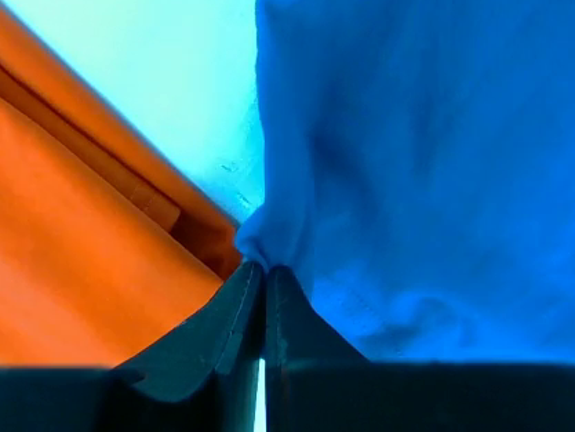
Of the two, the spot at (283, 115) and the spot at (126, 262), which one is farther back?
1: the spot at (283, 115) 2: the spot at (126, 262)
2
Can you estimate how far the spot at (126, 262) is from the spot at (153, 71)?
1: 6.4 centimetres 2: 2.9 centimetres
1
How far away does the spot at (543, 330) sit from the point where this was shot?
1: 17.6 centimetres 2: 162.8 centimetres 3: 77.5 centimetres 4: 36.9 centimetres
1
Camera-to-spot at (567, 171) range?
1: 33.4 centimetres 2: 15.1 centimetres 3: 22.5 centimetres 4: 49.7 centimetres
2
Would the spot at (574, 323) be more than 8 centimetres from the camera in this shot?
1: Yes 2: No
1
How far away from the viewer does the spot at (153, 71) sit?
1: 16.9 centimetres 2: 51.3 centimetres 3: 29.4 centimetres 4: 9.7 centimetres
1
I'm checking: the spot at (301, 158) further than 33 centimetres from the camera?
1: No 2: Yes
1
